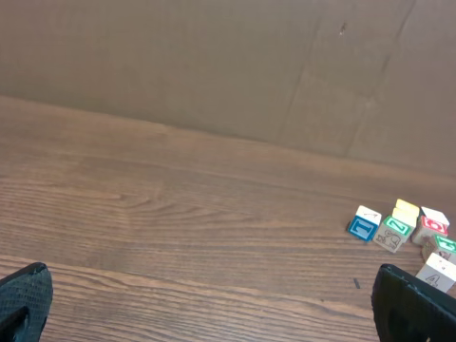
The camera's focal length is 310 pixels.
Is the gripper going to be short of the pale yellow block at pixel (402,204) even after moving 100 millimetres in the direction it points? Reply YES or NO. YES
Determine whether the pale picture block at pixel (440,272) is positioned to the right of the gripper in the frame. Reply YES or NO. YES
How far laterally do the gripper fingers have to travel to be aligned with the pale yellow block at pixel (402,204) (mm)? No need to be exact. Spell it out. right by two hundred seventy-nine millimetres
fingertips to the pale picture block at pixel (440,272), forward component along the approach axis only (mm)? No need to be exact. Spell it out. one hundred eighty-one millimetres
